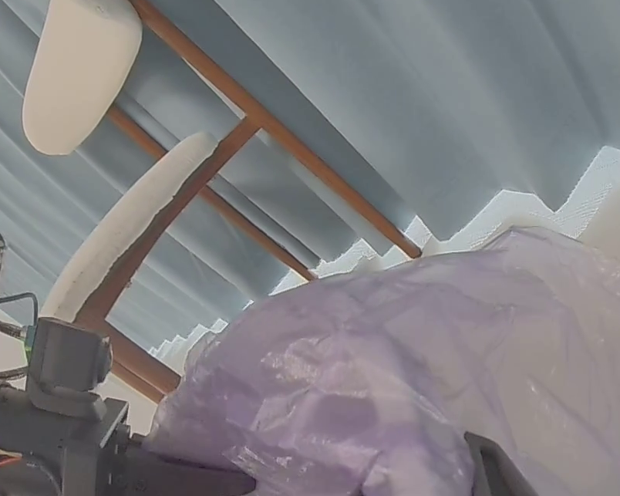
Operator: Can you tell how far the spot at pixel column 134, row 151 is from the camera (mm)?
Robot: 922 mm
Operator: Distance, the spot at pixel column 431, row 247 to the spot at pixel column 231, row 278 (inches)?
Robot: 22.2 in
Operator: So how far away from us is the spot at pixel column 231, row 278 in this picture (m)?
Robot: 1.091 m
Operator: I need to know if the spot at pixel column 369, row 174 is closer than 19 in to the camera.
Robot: no
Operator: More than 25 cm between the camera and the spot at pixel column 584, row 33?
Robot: yes
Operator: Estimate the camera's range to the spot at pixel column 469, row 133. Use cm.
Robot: 57.7 cm
